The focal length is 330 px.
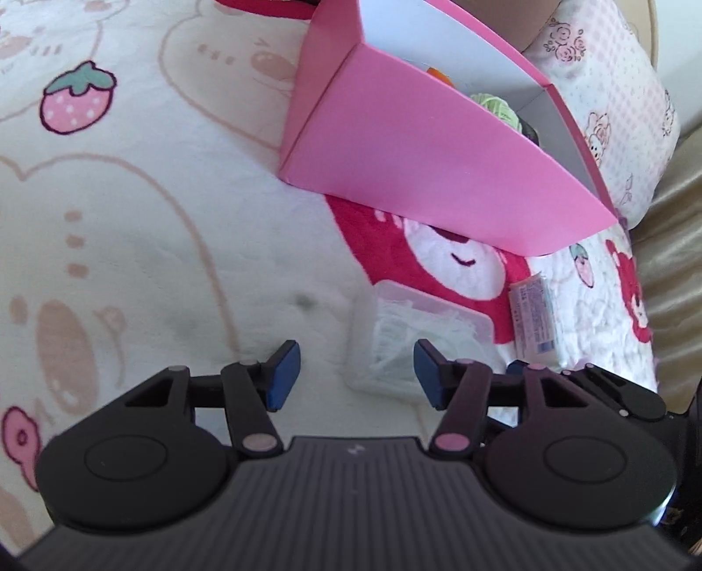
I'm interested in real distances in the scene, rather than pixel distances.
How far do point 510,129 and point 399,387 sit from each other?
149mm

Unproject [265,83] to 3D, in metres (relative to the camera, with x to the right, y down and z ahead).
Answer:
(-0.071, -0.149, 0.223)

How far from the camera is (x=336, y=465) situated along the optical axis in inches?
2.13

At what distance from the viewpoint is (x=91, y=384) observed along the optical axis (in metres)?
0.10

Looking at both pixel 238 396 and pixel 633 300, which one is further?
pixel 633 300

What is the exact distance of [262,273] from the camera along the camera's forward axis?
0.550ft

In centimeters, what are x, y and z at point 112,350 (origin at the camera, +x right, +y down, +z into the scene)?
(-10.9, 3.6, 11.4)

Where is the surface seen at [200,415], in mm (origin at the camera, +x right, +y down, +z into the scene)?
(-67, 63, 122)

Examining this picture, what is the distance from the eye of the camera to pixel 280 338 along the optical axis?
0.16 metres

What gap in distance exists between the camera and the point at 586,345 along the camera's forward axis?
322mm

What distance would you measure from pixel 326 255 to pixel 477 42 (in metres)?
0.29

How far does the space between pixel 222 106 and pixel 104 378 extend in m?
0.18

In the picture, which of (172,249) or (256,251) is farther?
(256,251)

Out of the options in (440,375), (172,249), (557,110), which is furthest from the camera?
(557,110)

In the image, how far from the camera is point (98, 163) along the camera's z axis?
137 mm

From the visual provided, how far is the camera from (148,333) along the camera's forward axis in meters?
0.13

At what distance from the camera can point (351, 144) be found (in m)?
0.17

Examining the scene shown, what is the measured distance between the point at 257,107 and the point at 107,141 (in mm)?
111

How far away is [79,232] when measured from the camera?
122 millimetres

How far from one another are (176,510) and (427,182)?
0.20 m

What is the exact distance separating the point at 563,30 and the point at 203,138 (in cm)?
52.9

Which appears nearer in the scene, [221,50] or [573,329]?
[221,50]

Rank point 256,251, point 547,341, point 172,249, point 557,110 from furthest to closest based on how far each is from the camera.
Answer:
point 557,110, point 547,341, point 256,251, point 172,249
